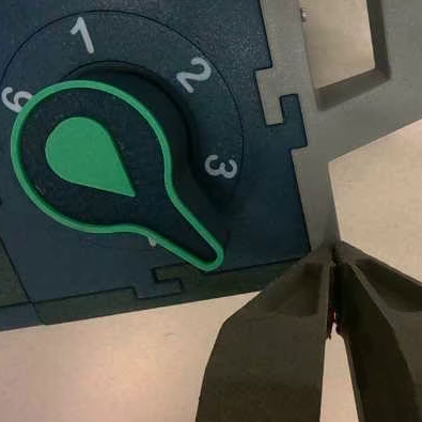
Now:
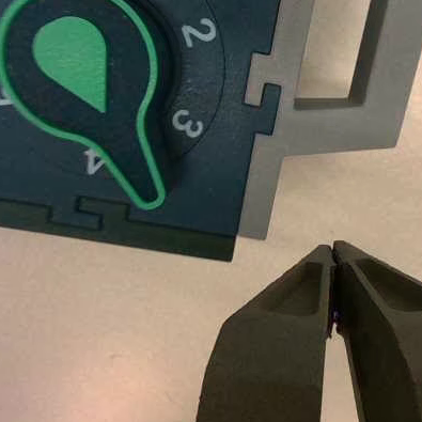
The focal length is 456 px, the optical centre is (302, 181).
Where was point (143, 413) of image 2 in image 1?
[193, 389]
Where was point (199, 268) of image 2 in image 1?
hidden
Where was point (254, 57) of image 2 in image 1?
moved
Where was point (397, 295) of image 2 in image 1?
on the gripper
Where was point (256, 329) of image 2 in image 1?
on the gripper
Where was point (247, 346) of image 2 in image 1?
on the gripper
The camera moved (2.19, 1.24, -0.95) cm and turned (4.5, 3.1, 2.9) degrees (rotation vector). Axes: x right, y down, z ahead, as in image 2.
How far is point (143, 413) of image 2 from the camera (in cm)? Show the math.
Same point in image 1: (193, 389)
Lens distortion: small
Corrected for the turn = (193, 389) rotated by (-4.5, -3.1, -2.9) degrees = (174, 444)
Shift in x = 174 - 143 = 31 px
Pixels from centre = 174 - 302 = -128 px
Depth = (focal length * move right - pixels from centre * move ahead) / shift = (456 * 2.19 - (-128) * (-0.95)) / 31 = (998.64 - 121.6) / 31 = 877.04 / 31 = 28.3 cm
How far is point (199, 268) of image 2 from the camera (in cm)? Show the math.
Same point in image 1: hidden, so can't triangulate
Depth: about 25.0 cm
